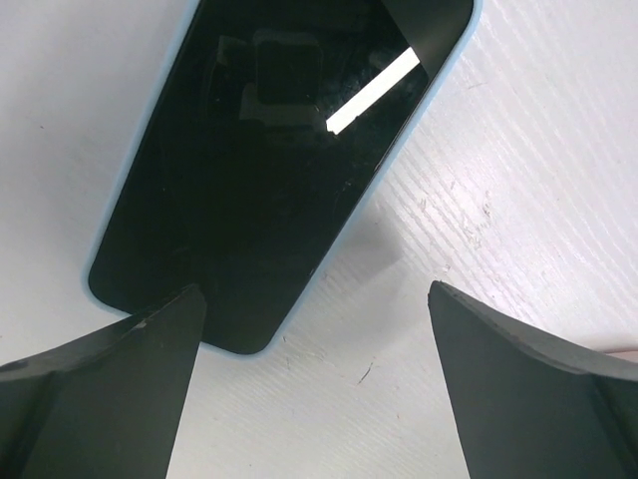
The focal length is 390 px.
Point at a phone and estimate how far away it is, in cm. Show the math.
Position in the image: (289, 100)
Endpoints: (160, 96), (369, 187)
Span in pixels = √((369 − 160)² + (187 − 96)²) = 228 px
Real span ≈ 8.1 cm
Distance = focal length × real span ÷ span in pixels = 390 × 8.1 ÷ 228 = 13.9 cm
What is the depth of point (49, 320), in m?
0.163
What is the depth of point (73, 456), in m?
0.071
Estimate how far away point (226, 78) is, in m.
0.130
